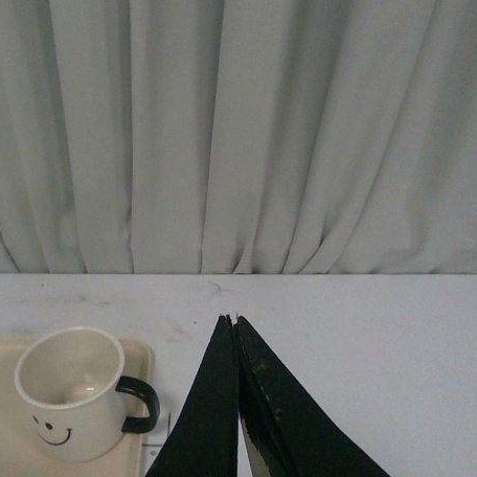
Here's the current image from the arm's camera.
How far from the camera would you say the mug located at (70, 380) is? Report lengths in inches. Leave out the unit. 17.4
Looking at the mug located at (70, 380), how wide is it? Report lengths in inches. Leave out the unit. 3.4
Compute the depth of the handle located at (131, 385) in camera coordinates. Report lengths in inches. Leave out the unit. 14.2
